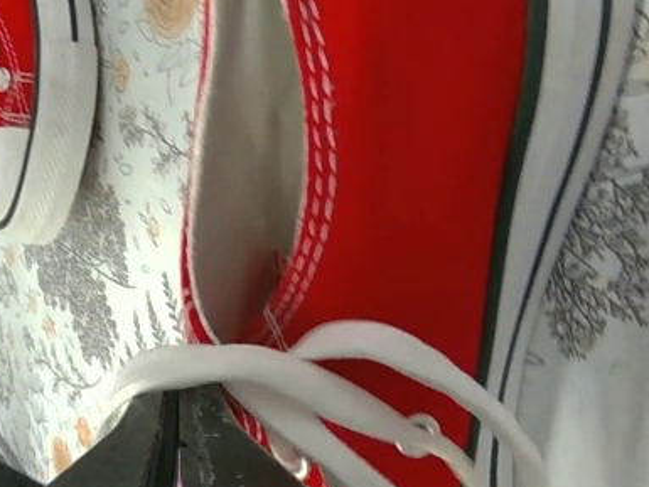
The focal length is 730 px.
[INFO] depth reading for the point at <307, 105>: 12 cm
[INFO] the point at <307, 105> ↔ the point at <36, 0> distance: 22 cm
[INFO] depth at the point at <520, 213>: 14 cm
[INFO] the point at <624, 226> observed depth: 15 cm
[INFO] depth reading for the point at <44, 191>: 31 cm
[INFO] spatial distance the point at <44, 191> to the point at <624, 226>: 24 cm
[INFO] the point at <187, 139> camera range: 26 cm
